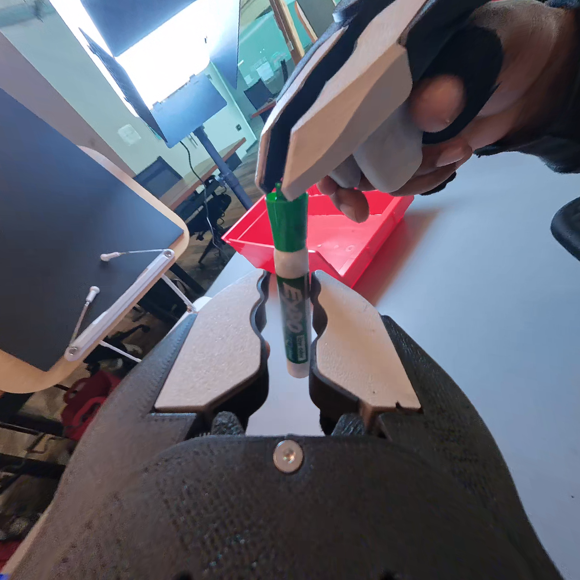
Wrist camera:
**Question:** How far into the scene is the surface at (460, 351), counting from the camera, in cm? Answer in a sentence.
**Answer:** The estimated depth of the surface at (460, 351) from the camera is 24.5 centimeters.

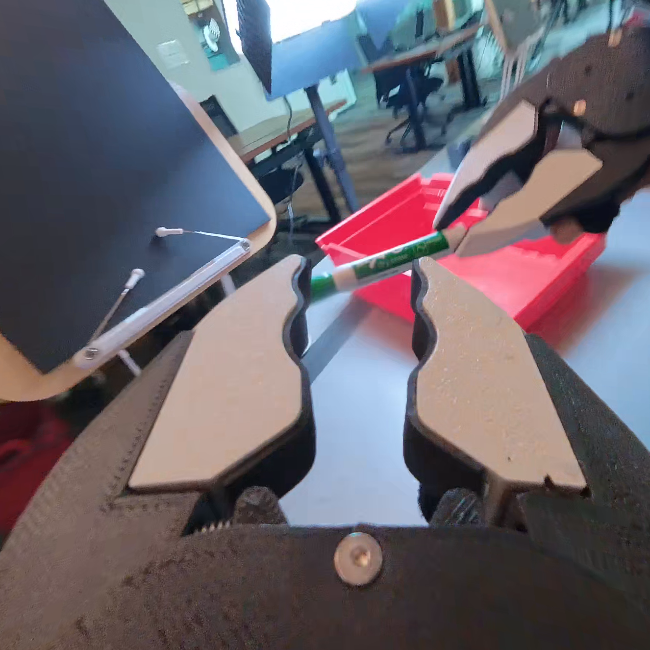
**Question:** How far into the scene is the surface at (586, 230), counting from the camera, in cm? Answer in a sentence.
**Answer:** The estimated depth of the surface at (586, 230) from the camera is 21.5 centimeters.

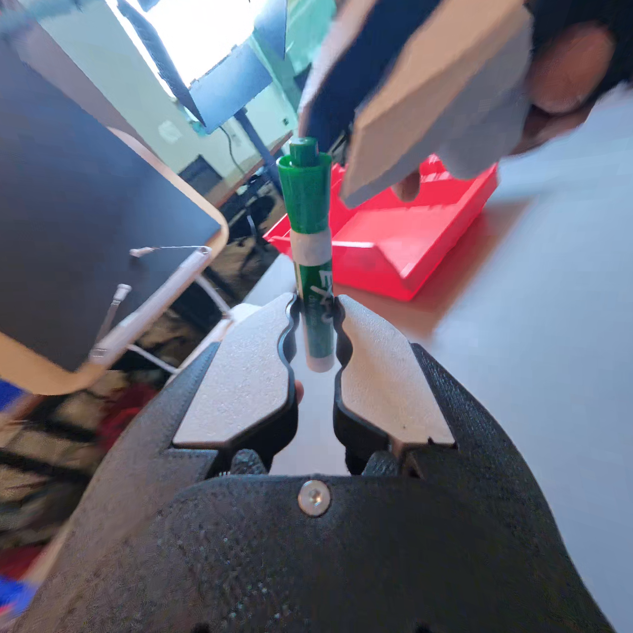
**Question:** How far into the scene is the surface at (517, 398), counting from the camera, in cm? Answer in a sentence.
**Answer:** The estimated depth of the surface at (517, 398) from the camera is 21.4 centimeters.

